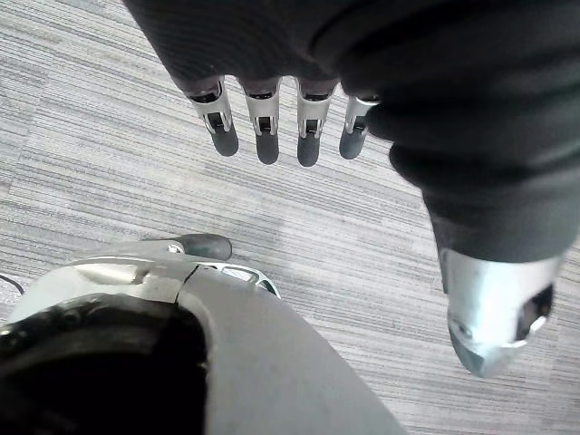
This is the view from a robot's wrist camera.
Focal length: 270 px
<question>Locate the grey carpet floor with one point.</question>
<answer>column 108, row 172</answer>
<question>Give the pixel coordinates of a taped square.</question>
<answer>not in the image</answer>
